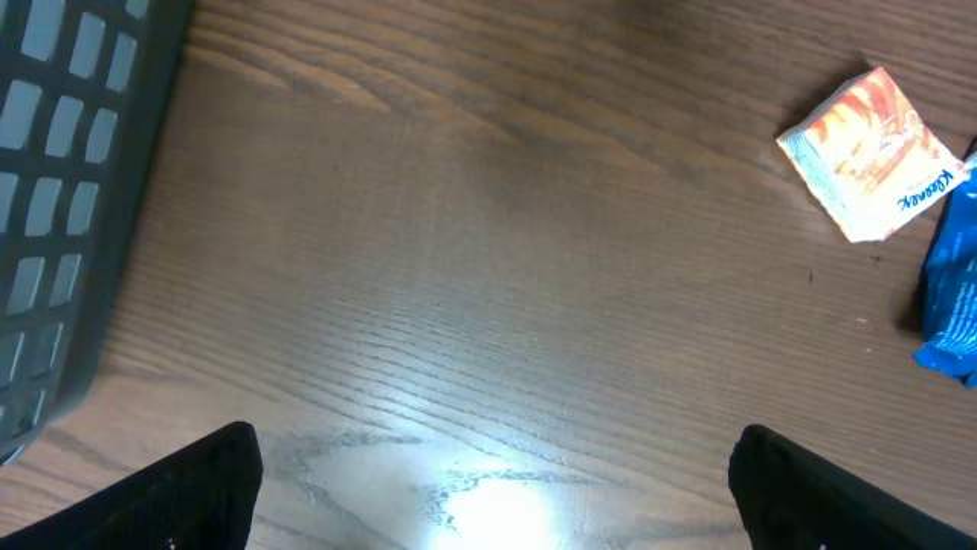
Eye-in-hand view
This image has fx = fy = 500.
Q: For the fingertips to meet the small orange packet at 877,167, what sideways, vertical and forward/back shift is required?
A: 197 millimetres right, 12 millimetres up, 179 millimetres forward.
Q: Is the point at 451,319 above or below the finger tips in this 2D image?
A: Above.
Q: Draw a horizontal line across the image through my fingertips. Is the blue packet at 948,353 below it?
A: No.
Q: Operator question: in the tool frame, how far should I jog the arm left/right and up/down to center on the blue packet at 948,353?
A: 257 millimetres right, 88 millimetres down.
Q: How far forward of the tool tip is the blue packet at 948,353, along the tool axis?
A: 159 millimetres.
